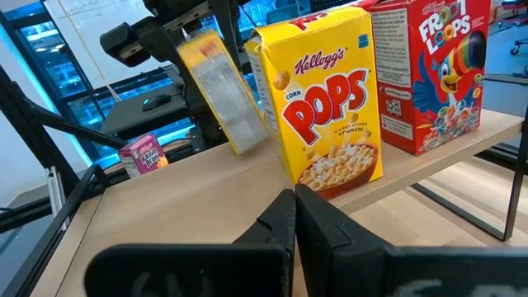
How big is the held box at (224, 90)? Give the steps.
Physical span ≈ 12.3 cm
Edges: (194, 37), (256, 145)
Span in the image = √((256 − 194)² + (145 − 37)²) = 125 px
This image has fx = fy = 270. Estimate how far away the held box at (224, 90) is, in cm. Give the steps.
Distance = focal length × physical span ÷ span in the image = 270 × 12.3 ÷ 125 = 26.6 cm
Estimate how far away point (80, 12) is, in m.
2.71
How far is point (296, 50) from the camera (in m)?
0.16
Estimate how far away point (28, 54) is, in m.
2.86
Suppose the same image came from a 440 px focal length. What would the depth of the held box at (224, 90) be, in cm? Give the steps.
Distance = focal length × physical span ÷ span in the image = 440 × 12.3 ÷ 125 = 43.3 cm
